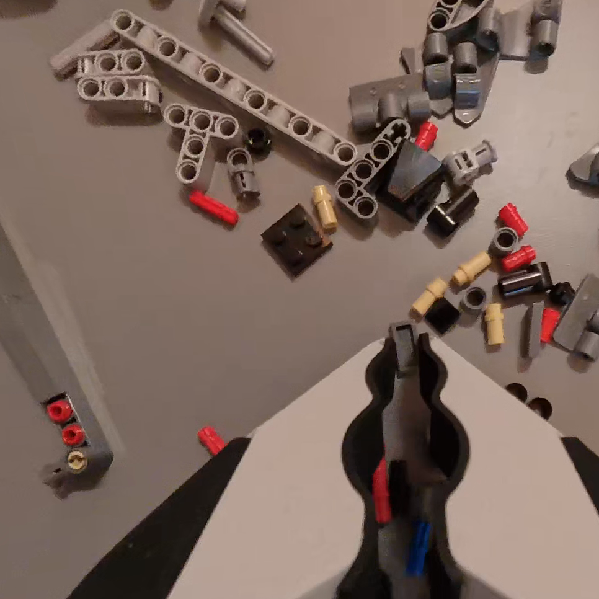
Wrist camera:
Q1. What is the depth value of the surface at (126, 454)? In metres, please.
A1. 0.164 metres

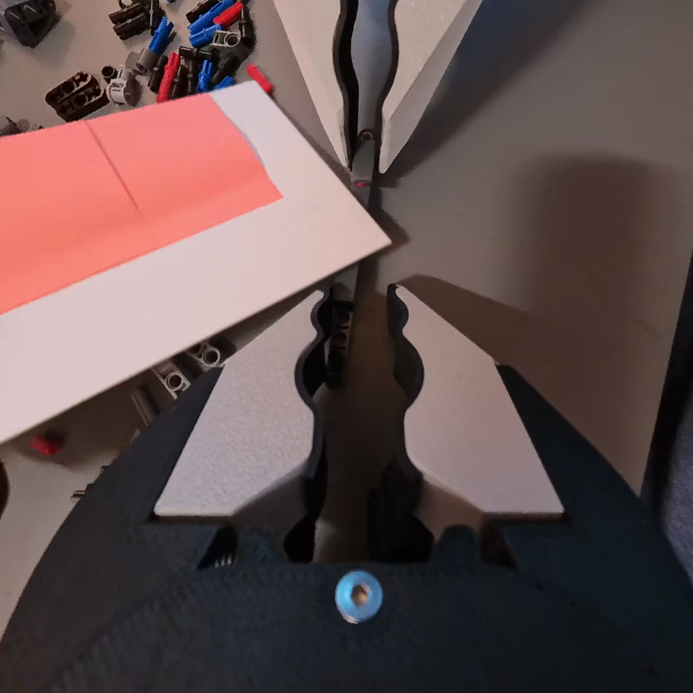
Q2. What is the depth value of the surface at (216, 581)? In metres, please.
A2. 0.053 metres

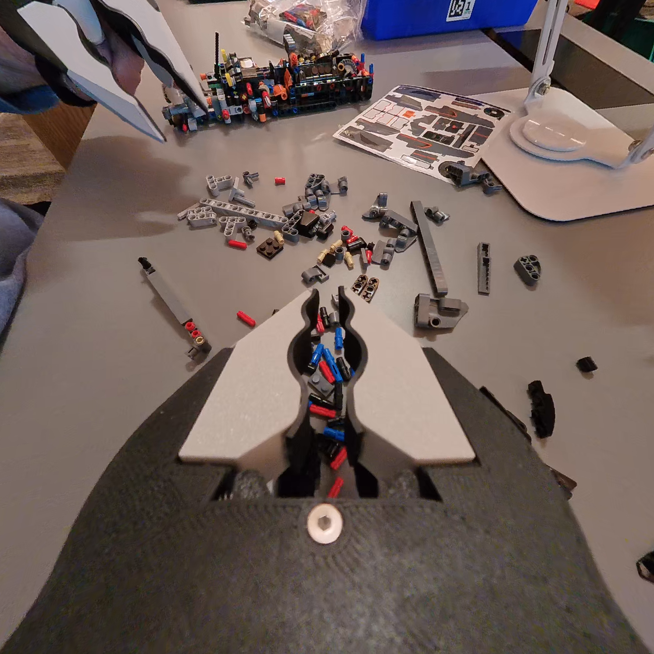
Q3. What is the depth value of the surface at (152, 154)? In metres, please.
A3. 0.318 metres

